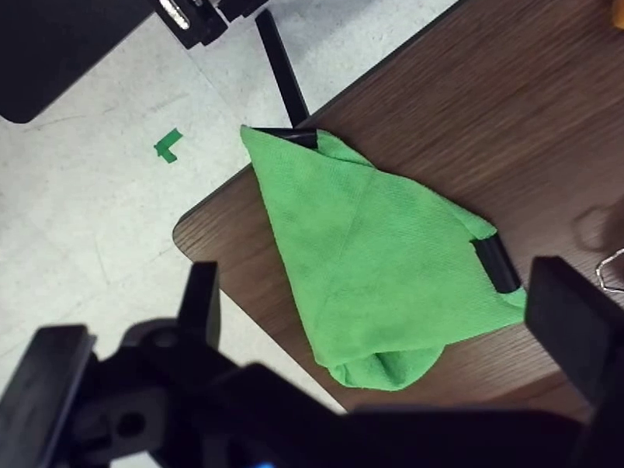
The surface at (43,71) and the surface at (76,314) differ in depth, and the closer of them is the surface at (43,71).
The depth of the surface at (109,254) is 1445 millimeters.
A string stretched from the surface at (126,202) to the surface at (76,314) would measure 445 millimeters.
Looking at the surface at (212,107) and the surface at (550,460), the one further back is the surface at (212,107).
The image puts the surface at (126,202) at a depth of 1347 millimeters.
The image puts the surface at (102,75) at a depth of 1167 millimeters.
